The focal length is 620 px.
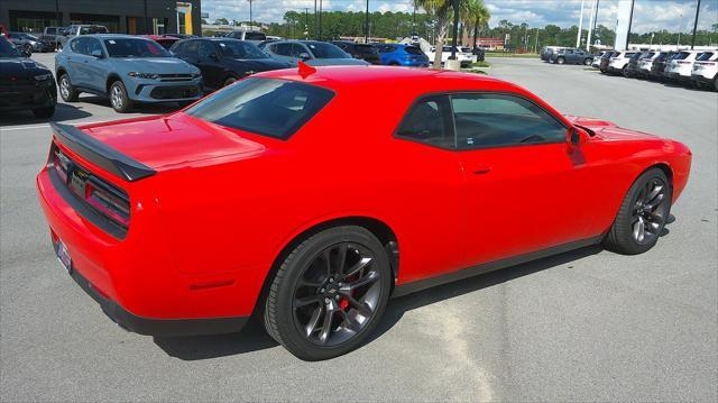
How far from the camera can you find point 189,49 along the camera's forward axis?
1636cm

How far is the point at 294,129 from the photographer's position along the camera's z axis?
3301 mm

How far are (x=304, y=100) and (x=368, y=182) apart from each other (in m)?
0.71

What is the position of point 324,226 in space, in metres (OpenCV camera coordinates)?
(-0.18, 0.13, 3.16)

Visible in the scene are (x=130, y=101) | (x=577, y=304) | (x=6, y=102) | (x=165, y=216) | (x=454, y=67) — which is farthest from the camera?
(x=454, y=67)

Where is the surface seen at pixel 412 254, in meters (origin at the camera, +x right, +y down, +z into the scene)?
(0.31, 0.30, 3.53)

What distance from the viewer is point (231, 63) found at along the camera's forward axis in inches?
596

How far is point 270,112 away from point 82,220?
1218mm

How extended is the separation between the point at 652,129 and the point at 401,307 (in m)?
10.9

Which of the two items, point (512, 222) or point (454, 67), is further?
point (454, 67)

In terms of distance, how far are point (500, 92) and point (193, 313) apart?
95.3 inches

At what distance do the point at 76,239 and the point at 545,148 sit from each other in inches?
115

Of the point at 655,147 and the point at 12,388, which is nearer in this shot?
the point at 12,388

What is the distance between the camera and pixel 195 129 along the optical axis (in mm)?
3670

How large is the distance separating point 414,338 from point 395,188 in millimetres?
915

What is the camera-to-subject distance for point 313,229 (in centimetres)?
312

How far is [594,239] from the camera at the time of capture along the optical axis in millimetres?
4746

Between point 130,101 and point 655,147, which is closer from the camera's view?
point 655,147

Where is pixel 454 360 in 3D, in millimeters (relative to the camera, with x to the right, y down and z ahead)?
(523, 869, 3357)

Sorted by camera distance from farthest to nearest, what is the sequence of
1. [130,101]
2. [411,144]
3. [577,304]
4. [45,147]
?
[130,101], [45,147], [577,304], [411,144]

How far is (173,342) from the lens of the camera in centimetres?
346

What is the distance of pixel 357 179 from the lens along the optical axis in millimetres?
3189

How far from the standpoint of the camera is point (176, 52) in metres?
16.6
